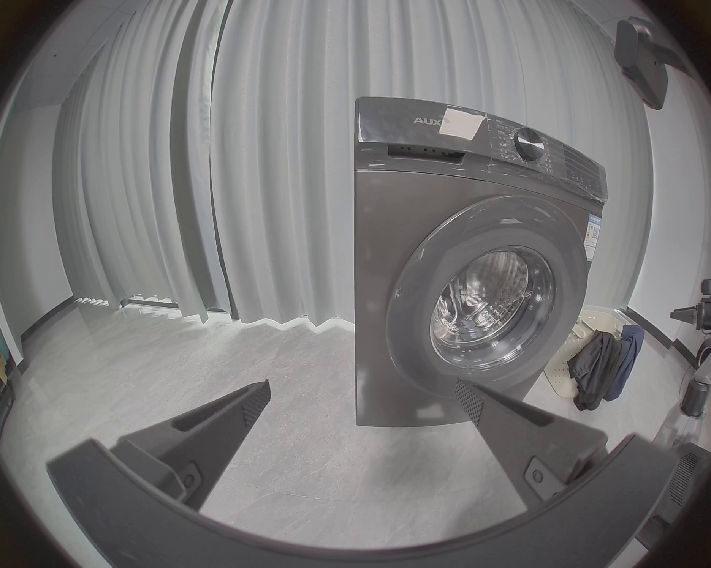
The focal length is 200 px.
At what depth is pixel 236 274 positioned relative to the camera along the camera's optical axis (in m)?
0.960

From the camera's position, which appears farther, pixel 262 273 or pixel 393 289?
pixel 262 273

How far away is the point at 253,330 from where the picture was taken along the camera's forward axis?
3.517 feet

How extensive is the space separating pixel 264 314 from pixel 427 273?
3.417 feet

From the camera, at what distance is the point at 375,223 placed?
1.029 ft

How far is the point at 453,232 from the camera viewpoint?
281 millimetres

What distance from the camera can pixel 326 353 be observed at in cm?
91.7

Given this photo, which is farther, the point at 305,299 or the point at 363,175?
the point at 305,299

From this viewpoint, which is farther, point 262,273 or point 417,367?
point 262,273

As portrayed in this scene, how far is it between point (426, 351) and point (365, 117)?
43.9 cm

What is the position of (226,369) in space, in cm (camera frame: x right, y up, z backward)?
(-60.0, -39.6, -77.8)

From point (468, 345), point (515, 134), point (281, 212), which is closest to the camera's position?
point (515, 134)

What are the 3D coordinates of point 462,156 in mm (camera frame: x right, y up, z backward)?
(167, 201, -252)

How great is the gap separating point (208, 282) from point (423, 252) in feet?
4.152

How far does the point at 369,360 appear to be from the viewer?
0.432 metres

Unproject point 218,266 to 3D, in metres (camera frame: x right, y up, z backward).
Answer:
(-0.767, 0.099, -0.975)

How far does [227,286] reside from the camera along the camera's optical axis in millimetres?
1026

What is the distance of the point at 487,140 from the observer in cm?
23.4

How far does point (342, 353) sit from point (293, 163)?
2.936 ft

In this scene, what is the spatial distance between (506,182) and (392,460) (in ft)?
2.452

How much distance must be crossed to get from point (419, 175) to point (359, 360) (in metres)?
0.392

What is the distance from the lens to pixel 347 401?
0.673 m

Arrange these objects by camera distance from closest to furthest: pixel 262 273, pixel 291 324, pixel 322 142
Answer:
1. pixel 322 142
2. pixel 262 273
3. pixel 291 324
